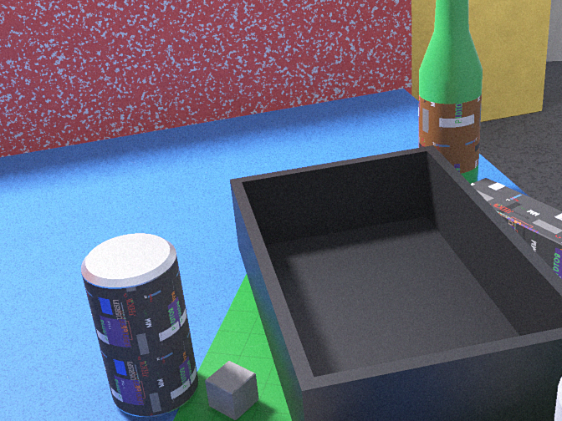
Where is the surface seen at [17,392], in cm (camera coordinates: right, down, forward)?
(-20.6, 14.2, 60.5)

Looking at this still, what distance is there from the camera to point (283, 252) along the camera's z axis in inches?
29.31

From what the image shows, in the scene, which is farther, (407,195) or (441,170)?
(407,195)

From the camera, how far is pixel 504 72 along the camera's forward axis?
2444mm

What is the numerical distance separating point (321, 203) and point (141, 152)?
13.01 inches

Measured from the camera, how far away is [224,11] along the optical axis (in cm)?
99.8

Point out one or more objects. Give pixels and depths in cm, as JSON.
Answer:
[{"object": "cube", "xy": [232, 390], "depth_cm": 54.7}, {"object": "can", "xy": [141, 323], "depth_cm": 52.3}]

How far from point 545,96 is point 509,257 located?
2.212 metres

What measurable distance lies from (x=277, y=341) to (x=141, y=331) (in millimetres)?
98

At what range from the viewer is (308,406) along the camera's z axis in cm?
47.7

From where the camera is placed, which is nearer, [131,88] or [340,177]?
[340,177]

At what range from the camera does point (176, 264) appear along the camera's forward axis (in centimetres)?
53.5

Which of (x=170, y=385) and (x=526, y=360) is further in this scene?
(x=170, y=385)

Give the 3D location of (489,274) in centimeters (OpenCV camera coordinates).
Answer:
(17.2, 5.3, 64.8)

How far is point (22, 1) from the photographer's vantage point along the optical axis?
0.934 m

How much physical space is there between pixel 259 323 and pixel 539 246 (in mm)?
251

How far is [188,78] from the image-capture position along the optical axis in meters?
1.027

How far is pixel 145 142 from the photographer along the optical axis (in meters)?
1.018
